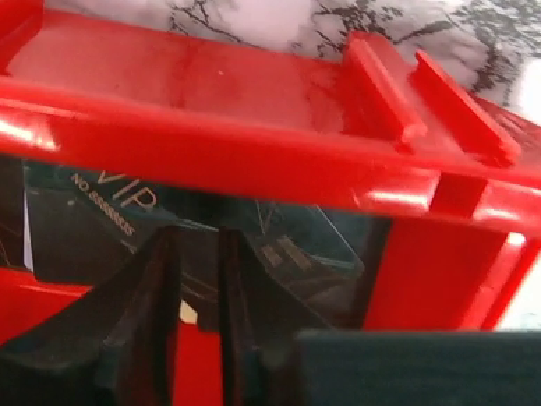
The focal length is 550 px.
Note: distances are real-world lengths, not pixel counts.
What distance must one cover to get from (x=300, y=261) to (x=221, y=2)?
0.271 ft

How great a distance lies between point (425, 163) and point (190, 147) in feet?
0.116

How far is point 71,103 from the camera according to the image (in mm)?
78

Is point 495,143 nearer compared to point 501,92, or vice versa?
point 495,143

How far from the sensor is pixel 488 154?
8.9 centimetres

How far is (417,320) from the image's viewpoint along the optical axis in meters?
0.147

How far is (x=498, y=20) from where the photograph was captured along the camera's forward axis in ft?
0.482

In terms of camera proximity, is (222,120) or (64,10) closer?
(222,120)

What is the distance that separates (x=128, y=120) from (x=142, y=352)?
0.034 meters

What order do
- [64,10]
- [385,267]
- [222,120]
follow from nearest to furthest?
[222,120] < [64,10] < [385,267]

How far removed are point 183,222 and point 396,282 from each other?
6.5 centimetres

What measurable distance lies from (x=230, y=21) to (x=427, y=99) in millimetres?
61

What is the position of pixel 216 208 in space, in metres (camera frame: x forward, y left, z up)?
(0.163, 0.016, -0.002)

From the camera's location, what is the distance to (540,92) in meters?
0.159

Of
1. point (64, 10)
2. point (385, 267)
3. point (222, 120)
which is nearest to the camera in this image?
point (222, 120)

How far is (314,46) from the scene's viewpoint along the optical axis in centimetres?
14.9

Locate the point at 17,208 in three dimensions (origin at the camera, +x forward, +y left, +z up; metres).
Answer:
(0.169, 0.081, -0.002)

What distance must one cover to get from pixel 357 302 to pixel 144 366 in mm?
115

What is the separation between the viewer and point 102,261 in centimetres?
17.7

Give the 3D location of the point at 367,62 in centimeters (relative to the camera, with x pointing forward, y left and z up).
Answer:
(12.1, -2.1, 3.1)

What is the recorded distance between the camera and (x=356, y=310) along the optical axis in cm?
18.8

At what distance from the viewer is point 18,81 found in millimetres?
78

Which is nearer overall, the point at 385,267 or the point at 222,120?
the point at 222,120
